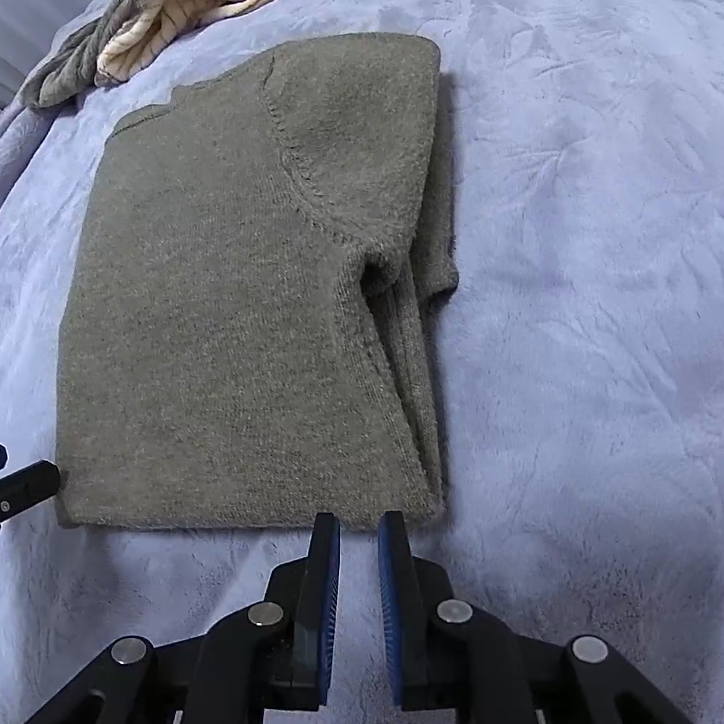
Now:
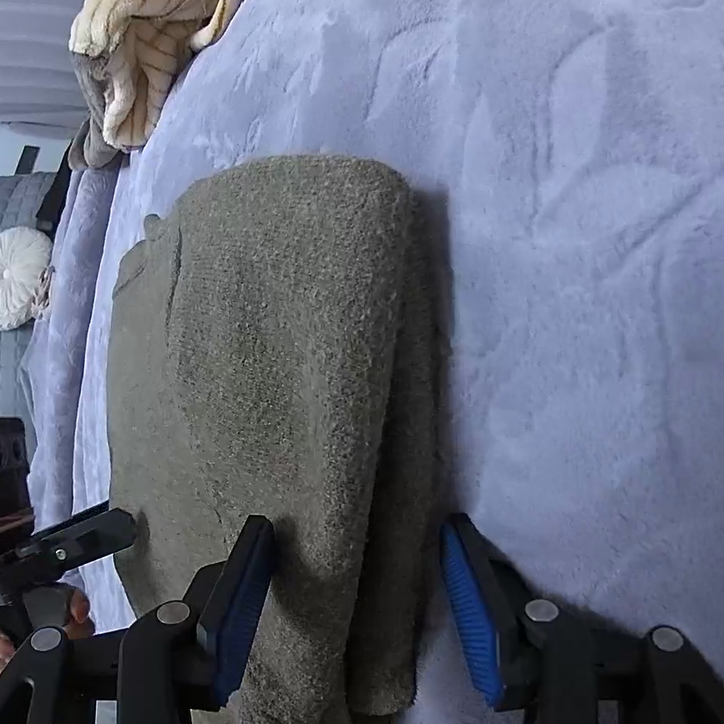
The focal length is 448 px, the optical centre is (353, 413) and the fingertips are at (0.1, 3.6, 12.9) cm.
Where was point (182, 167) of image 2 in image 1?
[218, 66]
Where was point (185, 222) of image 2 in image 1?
[285, 56]
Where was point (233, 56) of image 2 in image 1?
[288, 13]
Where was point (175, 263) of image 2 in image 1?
[268, 73]
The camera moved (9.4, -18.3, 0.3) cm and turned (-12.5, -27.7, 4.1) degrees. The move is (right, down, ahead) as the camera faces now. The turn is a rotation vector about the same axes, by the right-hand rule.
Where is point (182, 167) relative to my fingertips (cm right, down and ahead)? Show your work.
Same point in image 1: (218, 66)
Lens distortion: too large to triangulate
Depth ≈ 22.4 cm
Right of the camera ≈ -10.3 cm
Down from the camera ≈ -14.7 cm
Offset = (right, down, depth) - fingertips = (-10.3, -14.7, 22.4) - (0.1, 3.6, 12.9) = (-10.4, -18.3, 9.5) cm
If I closed now, would that point be between the fingertips? no
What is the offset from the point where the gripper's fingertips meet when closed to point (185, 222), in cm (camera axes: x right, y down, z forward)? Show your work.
Same point in image 1: (285, 56)
Lens distortion: too large to triangulate
Depth ≈ 14.9 cm
Right of the camera ≈ -6.3 cm
Down from the camera ≈ -7.2 cm
Offset = (right, down, depth) - fingertips = (-6.3, -7.2, 14.9) - (0.1, 3.6, 12.9) = (-6.4, -10.8, 2.0) cm
If I closed now, would that point be between the fingertips? no
